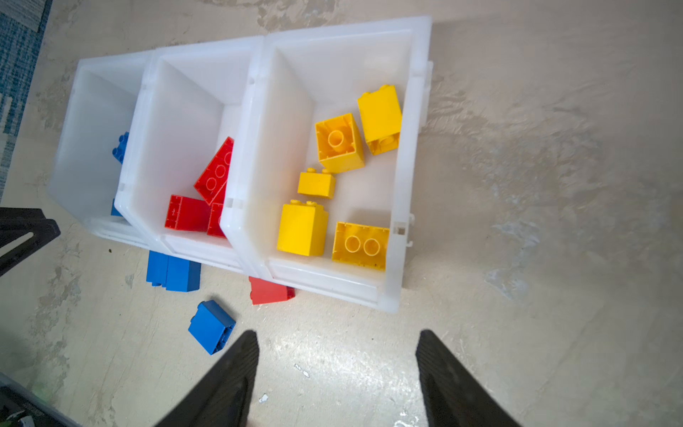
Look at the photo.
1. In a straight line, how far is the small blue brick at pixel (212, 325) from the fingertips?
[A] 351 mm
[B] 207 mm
[B]
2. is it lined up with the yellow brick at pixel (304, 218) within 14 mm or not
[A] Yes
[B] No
[B]
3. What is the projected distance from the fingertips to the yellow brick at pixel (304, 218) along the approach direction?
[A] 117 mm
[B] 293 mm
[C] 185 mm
[A]
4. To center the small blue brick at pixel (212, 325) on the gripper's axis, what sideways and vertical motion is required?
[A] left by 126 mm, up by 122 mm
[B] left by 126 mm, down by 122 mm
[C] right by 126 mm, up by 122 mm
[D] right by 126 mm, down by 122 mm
[B]
